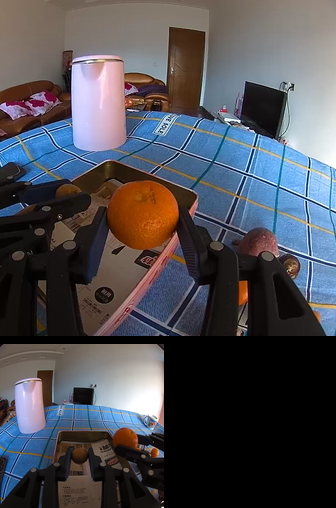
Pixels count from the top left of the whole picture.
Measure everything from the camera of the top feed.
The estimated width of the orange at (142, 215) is 4.3 centimeters.
